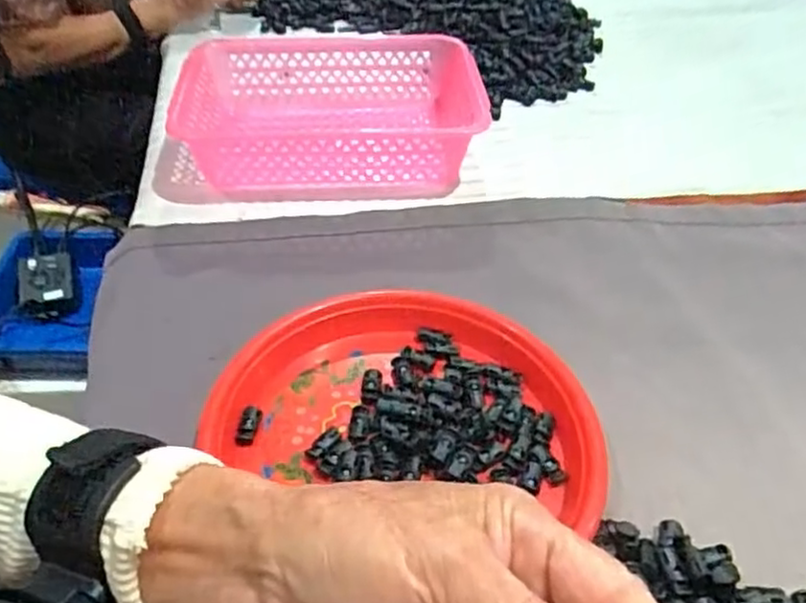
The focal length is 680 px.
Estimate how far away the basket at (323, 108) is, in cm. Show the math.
Edge pixels: (166, 117), (491, 117)
Real span ≈ 34.6 cm
Span in pixels = 491 − 166 = 325 px
Distance from the camera = focal length × real span ÷ span in pixels = 680 × 34.6 ÷ 325 = 72.4 cm
